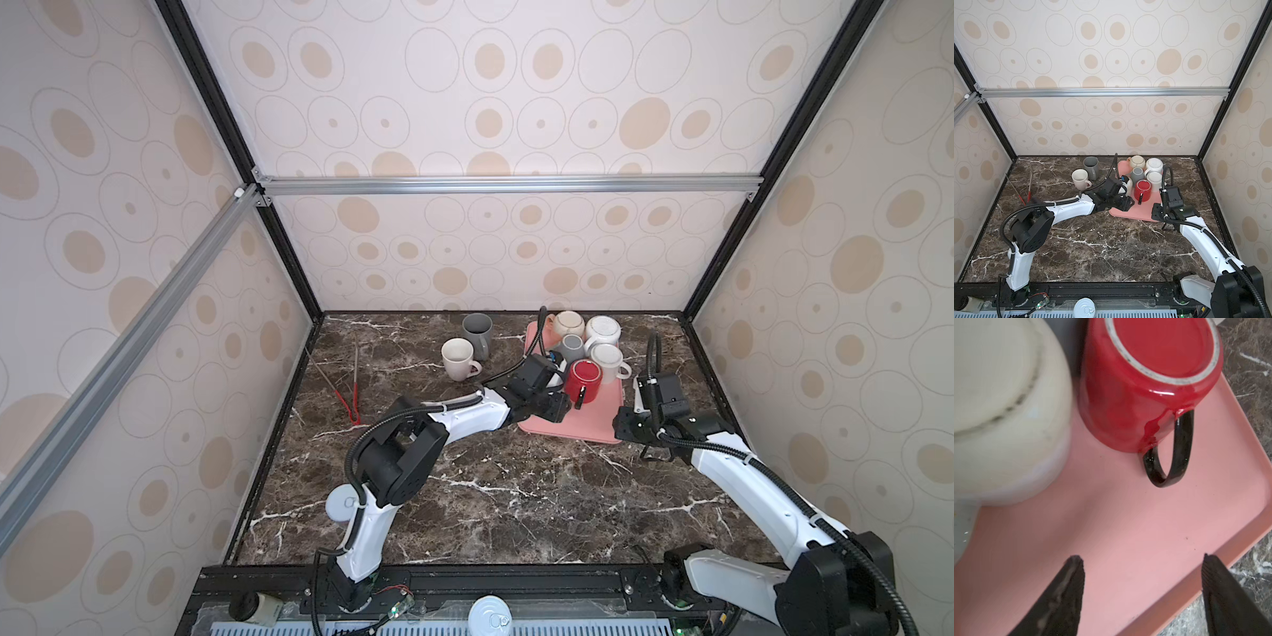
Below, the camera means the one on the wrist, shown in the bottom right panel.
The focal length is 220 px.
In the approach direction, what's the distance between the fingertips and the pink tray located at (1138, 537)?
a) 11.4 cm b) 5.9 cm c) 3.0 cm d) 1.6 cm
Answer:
b
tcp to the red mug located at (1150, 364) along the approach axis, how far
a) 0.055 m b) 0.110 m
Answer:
a
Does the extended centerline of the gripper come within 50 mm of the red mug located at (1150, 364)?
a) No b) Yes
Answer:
a
